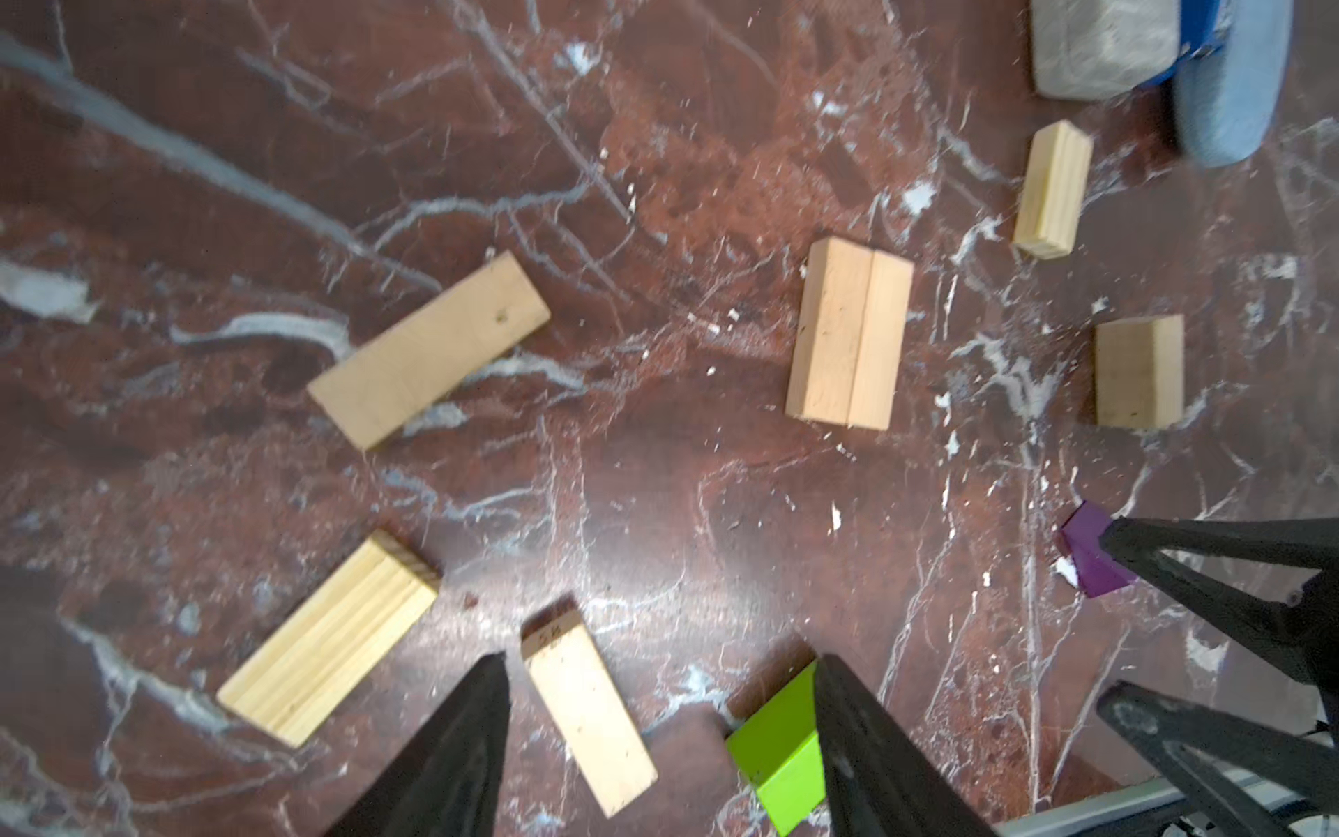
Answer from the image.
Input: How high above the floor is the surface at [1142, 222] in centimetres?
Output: Approx. 0.0 centimetres
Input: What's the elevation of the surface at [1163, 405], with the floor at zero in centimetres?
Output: Approx. 2.9 centimetres
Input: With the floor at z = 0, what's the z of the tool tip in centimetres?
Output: Approx. 10.5 centimetres
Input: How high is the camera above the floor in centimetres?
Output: Approx. 19.0 centimetres
